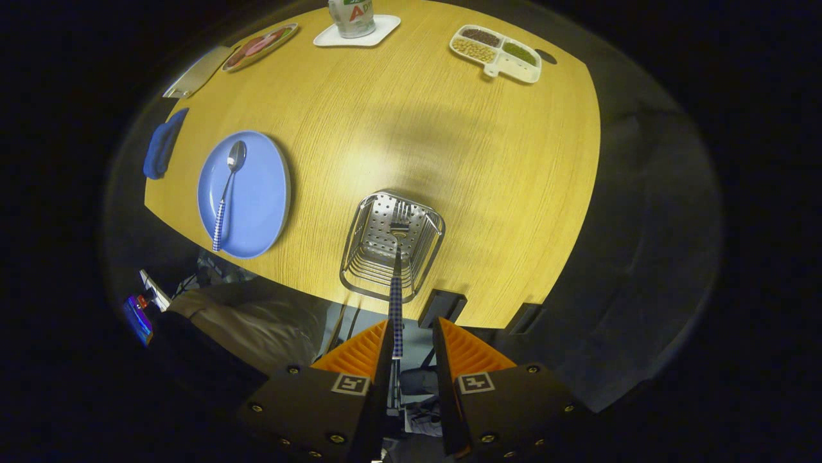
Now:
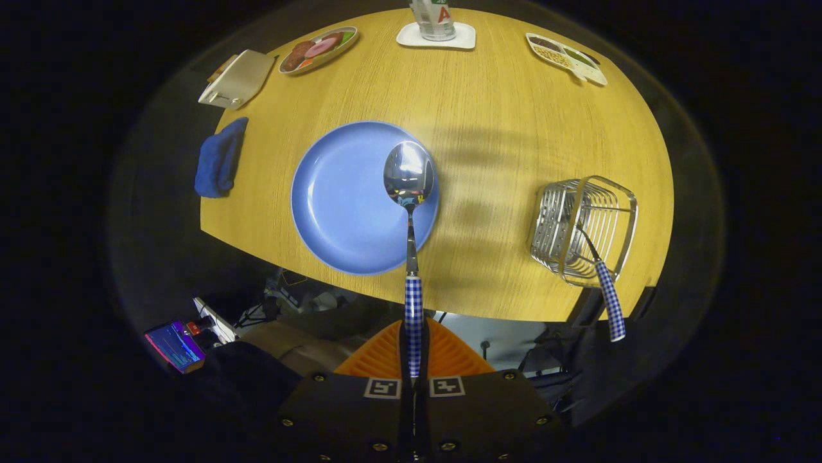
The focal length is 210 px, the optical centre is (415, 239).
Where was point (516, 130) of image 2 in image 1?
[370, 132]
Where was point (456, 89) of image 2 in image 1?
[332, 90]
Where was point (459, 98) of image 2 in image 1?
[330, 100]
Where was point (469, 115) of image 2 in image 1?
[331, 117]
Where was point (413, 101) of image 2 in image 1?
[293, 104]
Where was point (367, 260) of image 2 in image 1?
[239, 242]
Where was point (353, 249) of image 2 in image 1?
[233, 232]
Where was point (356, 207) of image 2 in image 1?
[236, 198]
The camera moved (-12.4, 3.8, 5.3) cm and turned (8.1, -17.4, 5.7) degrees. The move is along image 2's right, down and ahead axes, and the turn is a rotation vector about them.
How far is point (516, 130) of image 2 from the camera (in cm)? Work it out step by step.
In image 1: (370, 132)
Lens distortion: too large to triangulate
Depth ≈ 21.1 cm
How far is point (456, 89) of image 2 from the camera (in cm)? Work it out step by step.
In image 1: (332, 90)
Lens distortion: too large to triangulate
Depth ≈ 21.4 cm
